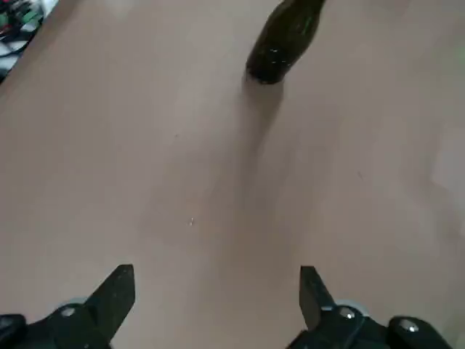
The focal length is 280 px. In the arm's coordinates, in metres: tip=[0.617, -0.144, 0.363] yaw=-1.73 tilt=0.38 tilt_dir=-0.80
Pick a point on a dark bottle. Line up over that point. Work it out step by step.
Dark bottle: at (280, 44)
Spot straight below the gripper: (185, 240)
Gap right in the picture: about 0.140 m
Gap up in the picture: about 0.325 m
Picture right, in the arm's axes = (cos(yaw), sin(yaw)) = (cos(-1.73), sin(-1.73)) = (-0.159, -0.987)
Picture up, in the arm's axes = (-sin(yaw), cos(yaw)) = (0.987, -0.159)
Move = gap right * picture right + gap up * picture up = 0.140 * (-0.159, -0.987) + 0.325 * (0.987, -0.159) = (0.299, -0.190) m
Target = tip + move = (0.617, -0.144) + (0.299, -0.190) = (0.916, -0.334) m
Distance to move = sqrt(0.299^2 + (-0.190)^2) = 0.354 m
Lined up to begin with (within 0.02 m)? 0.354 >= 0.02, so no
